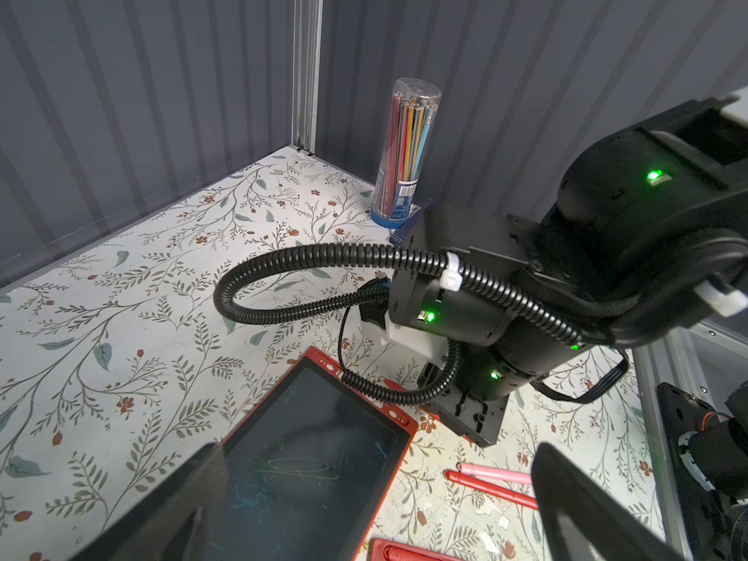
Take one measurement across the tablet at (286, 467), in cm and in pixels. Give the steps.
True span ~ 14.5 cm
Endpoints: (226, 438), (376, 511)
Span in pixels = sqrt((376 - 226)**2 + (511 - 438)**2) = 167 px
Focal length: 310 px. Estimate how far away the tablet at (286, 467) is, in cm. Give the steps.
Depth = focal length * true span / span in pixels = 310 * 14.5 / 167 = 26.9 cm
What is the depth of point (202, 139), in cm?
50.7
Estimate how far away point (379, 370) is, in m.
0.36
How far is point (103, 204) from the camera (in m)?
0.41
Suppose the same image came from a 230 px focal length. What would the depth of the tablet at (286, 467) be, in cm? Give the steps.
Depth = focal length * true span / span in pixels = 230 * 14.5 / 167 = 20.0 cm
